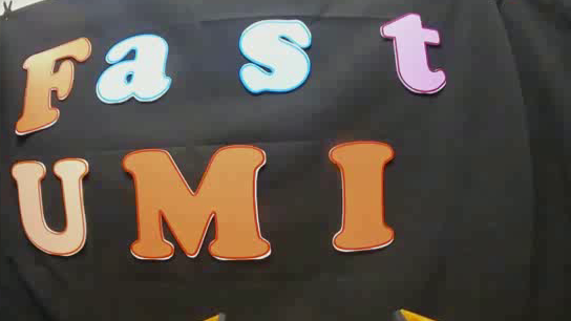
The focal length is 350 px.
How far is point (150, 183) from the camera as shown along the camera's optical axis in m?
0.773

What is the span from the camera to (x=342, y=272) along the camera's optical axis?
2.551 ft

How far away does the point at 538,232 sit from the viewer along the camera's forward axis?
769 millimetres

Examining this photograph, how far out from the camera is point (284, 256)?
77.7 cm

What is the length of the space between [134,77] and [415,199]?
827 millimetres

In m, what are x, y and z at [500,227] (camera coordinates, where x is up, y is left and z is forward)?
(-0.212, -0.610, 0.800)

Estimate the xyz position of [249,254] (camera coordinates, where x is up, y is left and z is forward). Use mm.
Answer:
(-252, 88, 767)

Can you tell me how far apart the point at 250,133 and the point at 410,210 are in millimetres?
457

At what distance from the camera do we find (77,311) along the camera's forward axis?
0.727 meters

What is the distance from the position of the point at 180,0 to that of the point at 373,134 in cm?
71.7

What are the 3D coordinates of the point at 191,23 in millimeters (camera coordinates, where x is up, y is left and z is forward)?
(439, 269, 855)

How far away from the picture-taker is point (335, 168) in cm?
80.9

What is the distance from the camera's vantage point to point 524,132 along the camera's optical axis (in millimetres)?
845

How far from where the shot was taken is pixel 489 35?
895 mm

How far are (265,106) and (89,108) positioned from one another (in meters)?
0.485

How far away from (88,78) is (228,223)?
1.994 feet

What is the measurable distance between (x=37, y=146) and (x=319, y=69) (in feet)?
2.732

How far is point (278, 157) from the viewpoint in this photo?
80.2 centimetres
